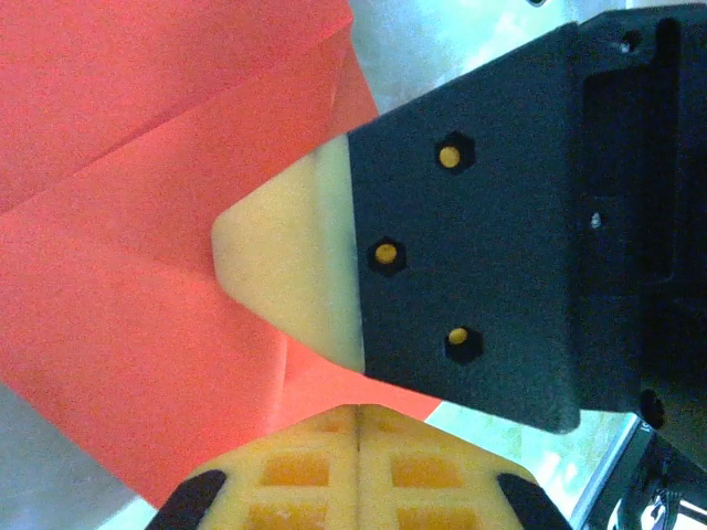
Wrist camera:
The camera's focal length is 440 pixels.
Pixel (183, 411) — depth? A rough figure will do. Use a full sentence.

Looking through the camera, pixel (183, 411) is about 0.09 meters away.

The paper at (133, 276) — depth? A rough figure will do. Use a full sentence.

Looking through the camera, the paper at (133, 276) is about 0.08 meters away.

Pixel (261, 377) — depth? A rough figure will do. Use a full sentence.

Looking through the camera, pixel (261, 377) is about 0.10 meters away.

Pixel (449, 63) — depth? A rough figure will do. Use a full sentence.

Looking through the camera, pixel (449, 63) is about 0.13 meters away.

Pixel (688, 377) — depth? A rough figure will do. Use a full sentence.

Looking through the camera, pixel (688, 377) is about 0.06 meters away.

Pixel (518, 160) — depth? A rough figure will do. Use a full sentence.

Looking through the camera, pixel (518, 160) is about 0.06 meters away.

